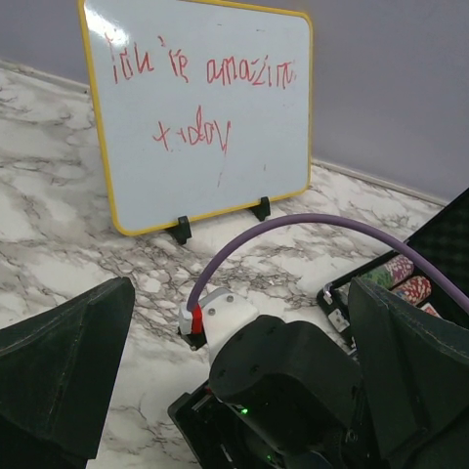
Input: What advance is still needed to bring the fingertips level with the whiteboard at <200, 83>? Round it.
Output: About 39 cm.
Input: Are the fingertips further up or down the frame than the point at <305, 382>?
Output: Up.
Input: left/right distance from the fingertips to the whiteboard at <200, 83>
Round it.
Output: 7 cm left.
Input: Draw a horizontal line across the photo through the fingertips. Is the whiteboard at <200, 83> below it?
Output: No.
